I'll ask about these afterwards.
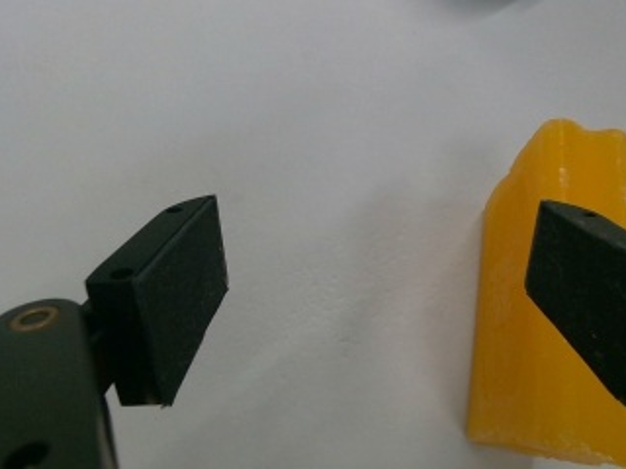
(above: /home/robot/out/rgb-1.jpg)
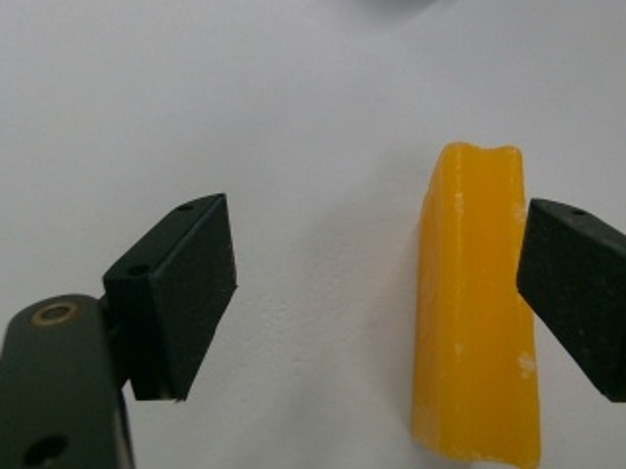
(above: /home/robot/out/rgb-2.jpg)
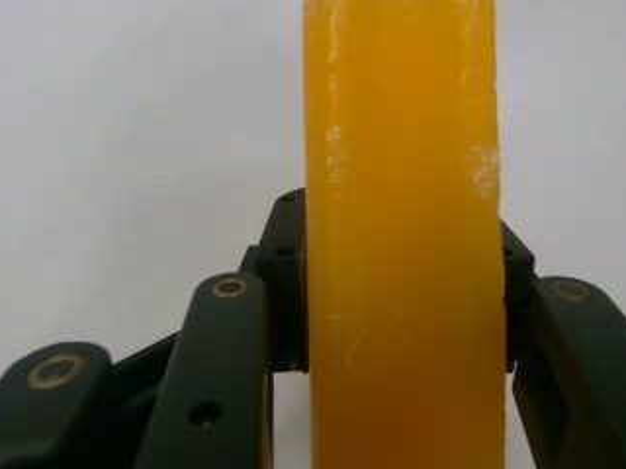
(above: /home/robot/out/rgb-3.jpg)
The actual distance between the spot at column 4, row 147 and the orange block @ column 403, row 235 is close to 18 centimetres.
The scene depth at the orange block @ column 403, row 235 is 7 centimetres.
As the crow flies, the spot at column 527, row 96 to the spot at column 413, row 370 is 15 centimetres.
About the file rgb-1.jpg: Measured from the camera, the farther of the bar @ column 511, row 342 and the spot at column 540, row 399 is the bar @ column 511, row 342.
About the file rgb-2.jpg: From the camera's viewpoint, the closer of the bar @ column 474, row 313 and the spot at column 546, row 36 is the bar @ column 474, row 313.
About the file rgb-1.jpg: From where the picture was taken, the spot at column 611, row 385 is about 7 centimetres away.
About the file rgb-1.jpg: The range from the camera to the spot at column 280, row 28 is 25 centimetres.
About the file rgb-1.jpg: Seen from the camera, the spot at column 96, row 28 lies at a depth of 25 centimetres.
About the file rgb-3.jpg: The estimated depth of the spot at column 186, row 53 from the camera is 18 centimetres.
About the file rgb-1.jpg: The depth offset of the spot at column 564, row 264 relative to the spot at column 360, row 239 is -11 centimetres.
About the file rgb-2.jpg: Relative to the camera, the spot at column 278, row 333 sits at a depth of 20 centimetres.
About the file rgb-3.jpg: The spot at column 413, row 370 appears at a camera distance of 7 centimetres.
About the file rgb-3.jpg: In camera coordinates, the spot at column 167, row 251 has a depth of 17 centimetres.
